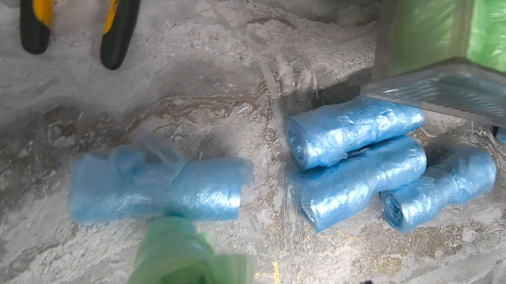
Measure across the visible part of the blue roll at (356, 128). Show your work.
Actual size ~ 3.3 cm
Edge pixels: (347, 102), (363, 146)
Size in the image = sqrt((363 - 347)**2 + (146 - 102)**2) = 47 px
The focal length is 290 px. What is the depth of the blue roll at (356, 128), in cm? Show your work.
Distance from the camera = focal length * actual size / size in the image = 290 * 3.3 / 47 = 20.4 cm
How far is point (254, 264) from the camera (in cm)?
21.9
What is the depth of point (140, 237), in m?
0.198
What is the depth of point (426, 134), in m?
0.270
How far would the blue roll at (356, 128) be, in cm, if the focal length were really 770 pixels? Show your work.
Distance from the camera = focal length * actual size / size in the image = 770 * 3.3 / 47 = 54.1 cm
